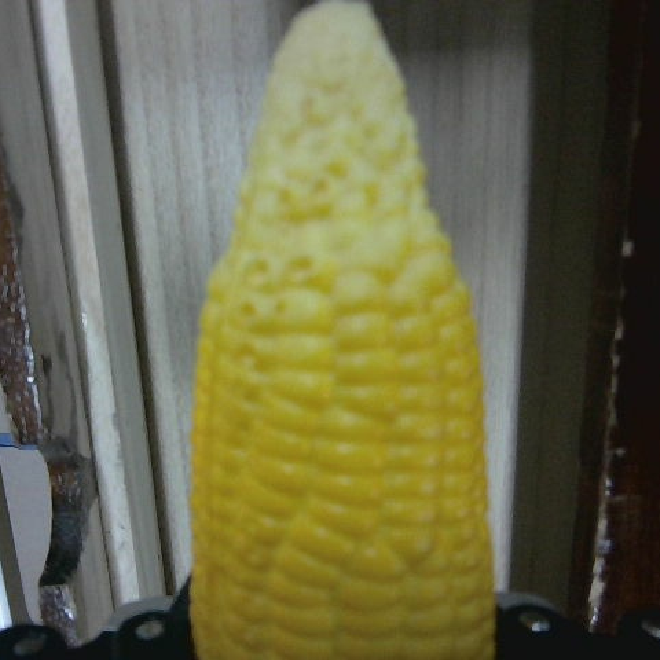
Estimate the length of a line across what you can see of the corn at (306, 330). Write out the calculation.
Real size ≈ 4.8 cm
Edges: (201, 330), (475, 330)
Size in the image = 475 − 201 = 274 px
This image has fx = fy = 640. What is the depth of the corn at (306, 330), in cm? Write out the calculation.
Depth = focal length × real size / size in the image = 640 × 4.8 / 274 = 11.2 cm
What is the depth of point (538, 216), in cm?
19.7
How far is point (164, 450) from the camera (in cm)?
21.5
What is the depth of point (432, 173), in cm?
21.7
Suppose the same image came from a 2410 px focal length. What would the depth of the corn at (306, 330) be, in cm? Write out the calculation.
Depth = focal length × real size / size in the image = 2410 × 4.8 / 274 = 42.2 cm
